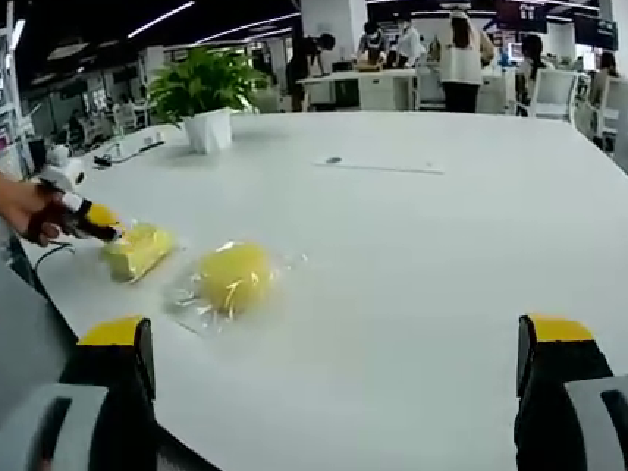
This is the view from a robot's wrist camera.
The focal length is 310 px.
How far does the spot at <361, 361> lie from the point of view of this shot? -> The camera is 248 mm from the spot at <361, 361>.
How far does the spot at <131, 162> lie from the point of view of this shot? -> The camera is 1005 mm from the spot at <131, 162>.
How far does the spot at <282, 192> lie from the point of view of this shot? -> The camera is 578 mm from the spot at <282, 192>.
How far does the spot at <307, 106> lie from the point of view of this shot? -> The camera is 3908 mm from the spot at <307, 106>.
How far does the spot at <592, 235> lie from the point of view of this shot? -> The camera is 316 mm from the spot at <592, 235>.
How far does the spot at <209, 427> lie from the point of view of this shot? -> The camera is 201 mm from the spot at <209, 427>.
